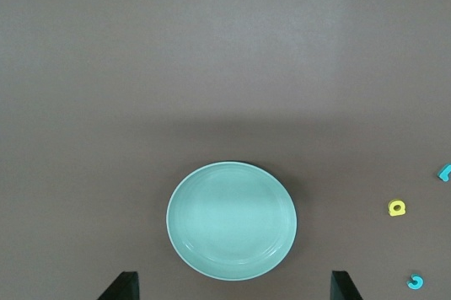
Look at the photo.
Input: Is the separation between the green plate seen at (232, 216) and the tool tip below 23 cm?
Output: Nope
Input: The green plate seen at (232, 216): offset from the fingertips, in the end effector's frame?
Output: Left 2.8 cm; down 6.5 cm; forward 34.6 cm
